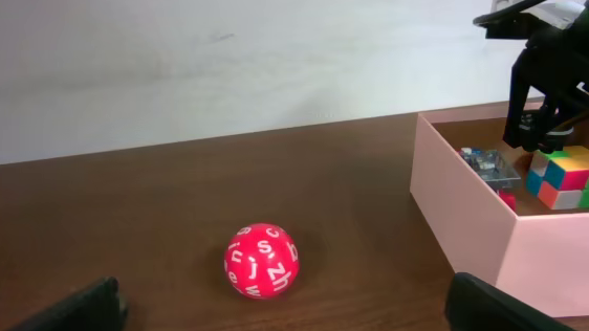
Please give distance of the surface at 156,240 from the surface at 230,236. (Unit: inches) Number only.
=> 3.4
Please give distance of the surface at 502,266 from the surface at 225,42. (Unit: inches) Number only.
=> 19.4
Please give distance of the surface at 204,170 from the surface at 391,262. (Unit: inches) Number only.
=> 12.4
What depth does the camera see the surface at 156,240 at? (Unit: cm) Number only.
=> 38.5
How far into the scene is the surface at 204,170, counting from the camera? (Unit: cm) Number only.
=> 52.2
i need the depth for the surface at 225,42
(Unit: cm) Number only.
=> 55.5
